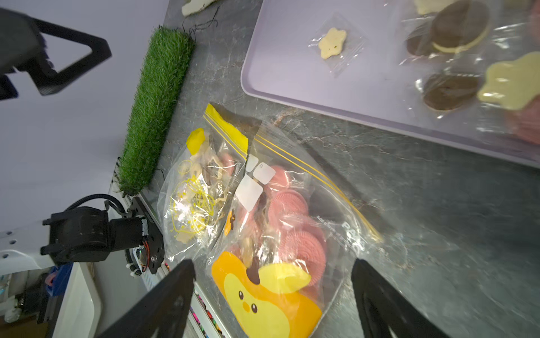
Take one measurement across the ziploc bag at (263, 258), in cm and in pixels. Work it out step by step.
True size ≈ 16.7 cm
Edge pixels: (229, 305), (326, 175)
Apparent size = √((326 − 229)² + (305 − 175)²) = 162 px
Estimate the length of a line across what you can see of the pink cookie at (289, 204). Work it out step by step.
True size ≈ 4.2 cm
Edge pixels: (267, 216), (303, 197)
Apparent size = √((303 − 267)² + (216 − 197)²) = 41 px
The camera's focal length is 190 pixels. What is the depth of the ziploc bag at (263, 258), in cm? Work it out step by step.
Distance from the camera = focal length × true size / apparent size = 190 × 16.7 / 162 = 19.6 cm
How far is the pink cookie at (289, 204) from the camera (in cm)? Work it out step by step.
Distance from the camera = focal length × true size / apparent size = 190 × 4.2 / 41 = 19.5 cm
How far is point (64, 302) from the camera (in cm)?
67.9
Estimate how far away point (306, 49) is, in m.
0.233
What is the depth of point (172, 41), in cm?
39.7
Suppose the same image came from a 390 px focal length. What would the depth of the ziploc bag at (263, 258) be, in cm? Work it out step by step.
Distance from the camera = focal length × true size / apparent size = 390 × 16.7 / 162 = 40.2 cm
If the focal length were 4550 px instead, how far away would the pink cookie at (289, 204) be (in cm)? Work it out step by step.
Distance from the camera = focal length × true size / apparent size = 4550 × 4.2 / 41 = 466.1 cm
